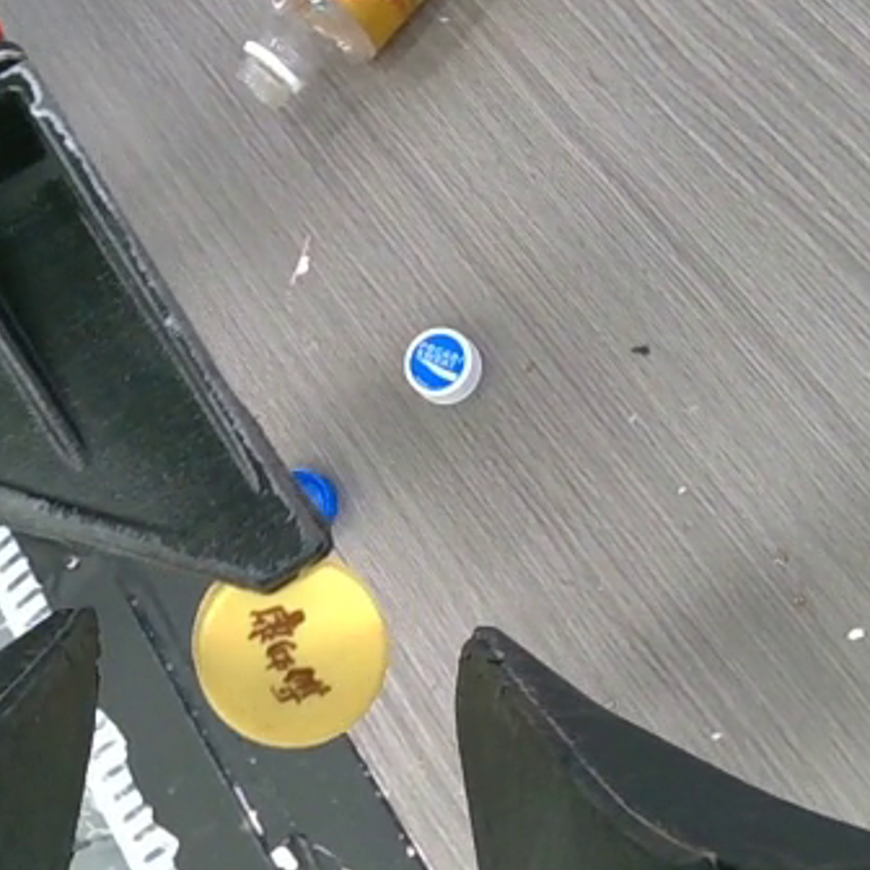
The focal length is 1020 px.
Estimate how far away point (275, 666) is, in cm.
15.0
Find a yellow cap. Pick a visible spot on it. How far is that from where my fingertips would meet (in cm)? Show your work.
Where the fingertips would meet: pixel (272, 637), depth ≈ 14.9 cm
Yellow cap: pixel (291, 658), depth ≈ 15.0 cm
Forward = object depth − fingertip depth = 15.0 − 14.9 = 0.1 cm
Right of the fingertips ≈ 0.3 cm
Down from the fingertips ≈ 0.3 cm
Straight-line distance = √(forward² + right² + down²) = √(0.1² + 0.3² + 0.3²) = 0.4 cm
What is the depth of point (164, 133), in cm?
51.1
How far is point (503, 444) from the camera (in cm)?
42.5
